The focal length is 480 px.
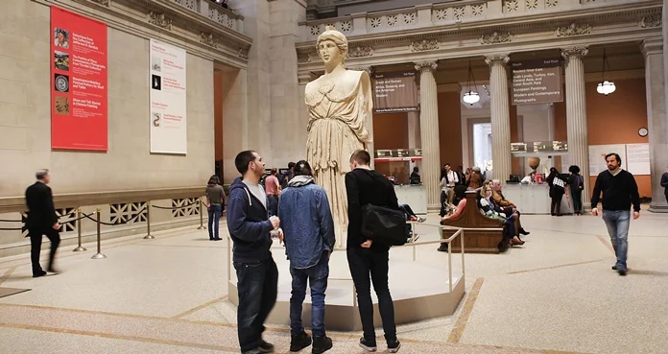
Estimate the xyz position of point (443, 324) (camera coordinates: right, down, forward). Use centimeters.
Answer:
(106, 142, 457)

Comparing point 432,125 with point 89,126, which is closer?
point 89,126

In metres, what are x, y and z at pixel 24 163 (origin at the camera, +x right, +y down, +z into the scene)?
(-6.64, -0.29, 10.20)

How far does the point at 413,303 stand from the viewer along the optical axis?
4.62 metres

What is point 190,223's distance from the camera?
14.7 meters

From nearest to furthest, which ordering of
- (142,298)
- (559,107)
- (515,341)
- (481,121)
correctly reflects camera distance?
(515,341), (142,298), (559,107), (481,121)

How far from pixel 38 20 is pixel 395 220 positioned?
10665 millimetres

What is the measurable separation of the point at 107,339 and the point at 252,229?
2.00m

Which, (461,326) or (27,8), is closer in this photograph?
(461,326)

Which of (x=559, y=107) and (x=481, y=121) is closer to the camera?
(x=559, y=107)

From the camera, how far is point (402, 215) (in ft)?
12.1

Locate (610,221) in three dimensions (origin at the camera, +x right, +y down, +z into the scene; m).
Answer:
(3.89, 0.62, 6.68)

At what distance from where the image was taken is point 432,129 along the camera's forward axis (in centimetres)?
1841

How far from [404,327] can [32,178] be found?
9415mm

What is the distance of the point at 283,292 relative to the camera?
16.4 ft

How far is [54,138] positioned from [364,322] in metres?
9.86

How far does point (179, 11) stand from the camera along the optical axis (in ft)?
47.0

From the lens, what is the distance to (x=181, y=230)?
13.5 meters

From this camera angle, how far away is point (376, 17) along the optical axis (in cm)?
1883

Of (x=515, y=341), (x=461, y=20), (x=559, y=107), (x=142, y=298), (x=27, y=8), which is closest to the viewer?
(x=515, y=341)

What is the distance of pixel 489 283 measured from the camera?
249 inches

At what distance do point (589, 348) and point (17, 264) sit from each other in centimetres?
920

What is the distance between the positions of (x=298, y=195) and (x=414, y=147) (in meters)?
22.8
